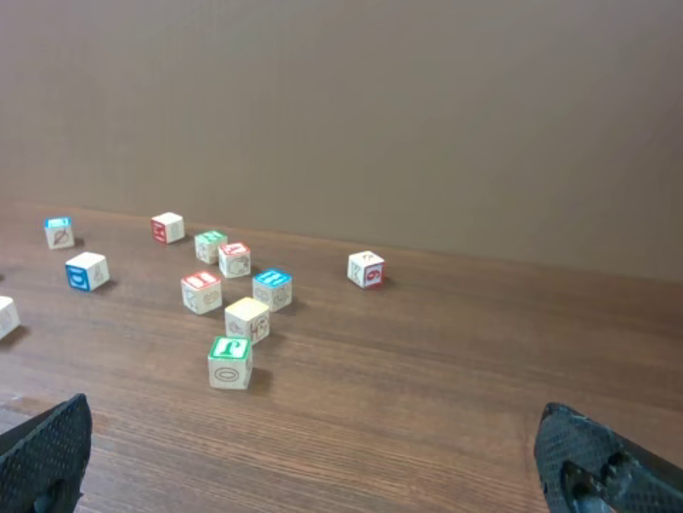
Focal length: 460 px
Query: Check whether the width of the red-faced cube at (x=199, y=284) is under 0.076 meters.
Result: Yes.
Query: Need depth of the red-faced cube at (x=199, y=284) from the camera. A rough figure will do.
Result: In this image, the depth of the red-faced cube at (x=199, y=284) is roughly 0.46 meters.
